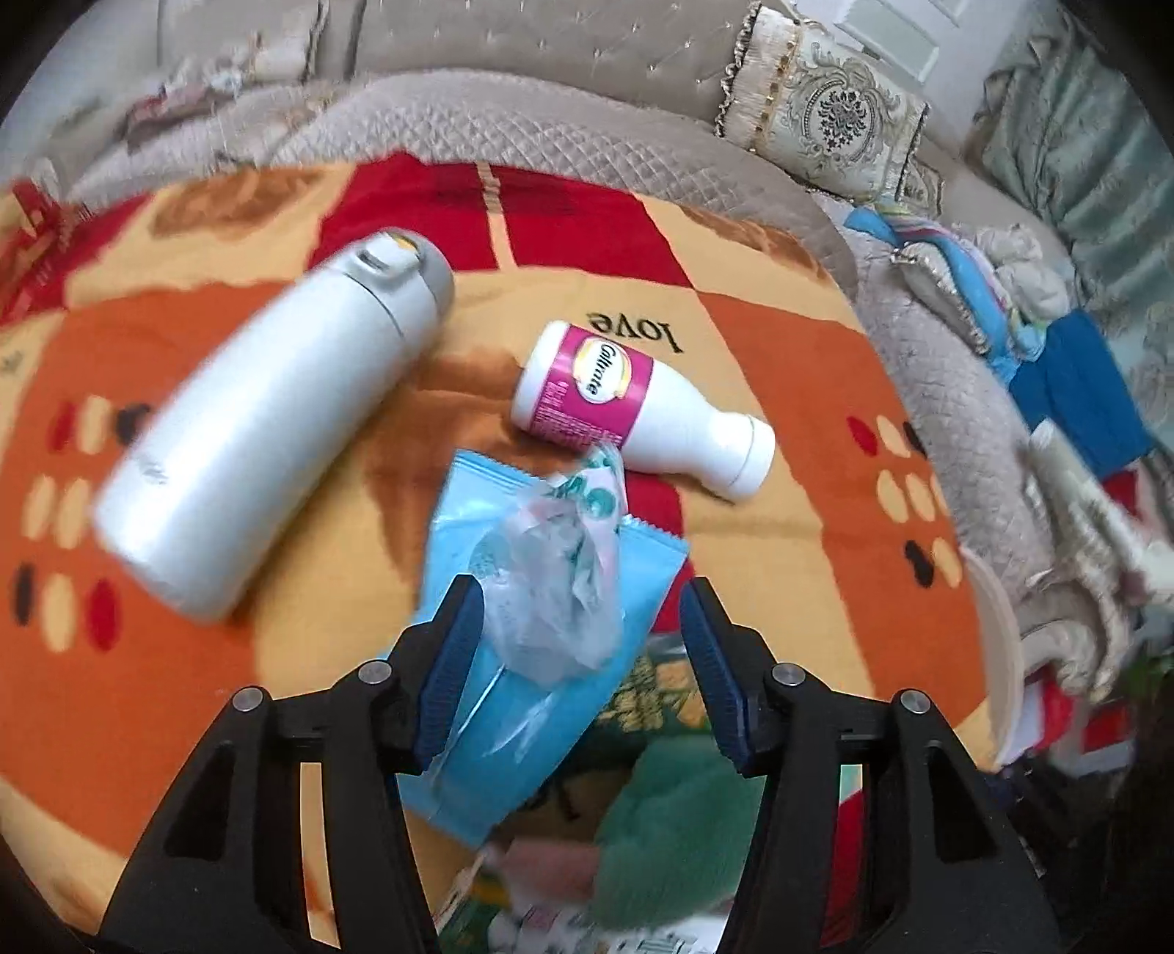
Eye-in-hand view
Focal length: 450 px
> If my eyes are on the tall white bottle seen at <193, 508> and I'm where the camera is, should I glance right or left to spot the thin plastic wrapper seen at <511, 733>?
Right.
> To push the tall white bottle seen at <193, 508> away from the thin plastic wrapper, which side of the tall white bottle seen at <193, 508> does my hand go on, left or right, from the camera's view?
Right.
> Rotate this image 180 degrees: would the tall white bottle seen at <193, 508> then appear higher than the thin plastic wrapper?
No.
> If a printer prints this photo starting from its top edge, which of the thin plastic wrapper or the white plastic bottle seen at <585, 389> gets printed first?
The white plastic bottle.
